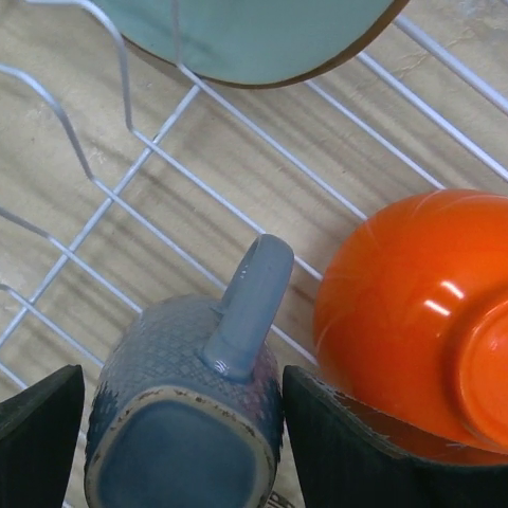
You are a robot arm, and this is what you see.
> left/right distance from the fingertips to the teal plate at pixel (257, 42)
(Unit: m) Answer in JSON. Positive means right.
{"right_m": 0.027}
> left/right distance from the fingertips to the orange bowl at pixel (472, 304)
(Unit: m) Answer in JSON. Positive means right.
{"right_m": 0.088}
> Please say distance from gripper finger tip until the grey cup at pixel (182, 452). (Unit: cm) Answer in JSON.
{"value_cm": 3.7}
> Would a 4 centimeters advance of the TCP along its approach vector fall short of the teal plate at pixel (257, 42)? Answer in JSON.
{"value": true}
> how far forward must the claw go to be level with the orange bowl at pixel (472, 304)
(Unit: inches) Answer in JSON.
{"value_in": 0.3}
